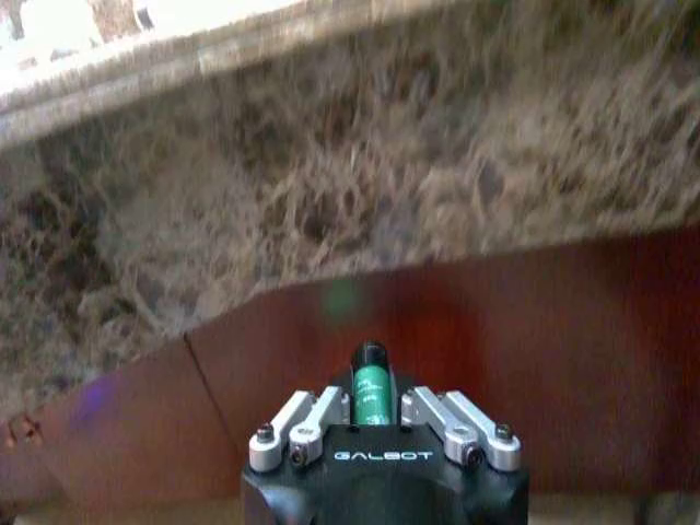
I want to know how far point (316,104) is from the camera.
~22.5 cm
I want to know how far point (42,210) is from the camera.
~29.4 cm
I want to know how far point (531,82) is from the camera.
~21.4 cm
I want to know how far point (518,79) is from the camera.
~21.4 cm
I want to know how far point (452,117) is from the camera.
~22.6 cm
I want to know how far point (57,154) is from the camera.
~27.8 cm
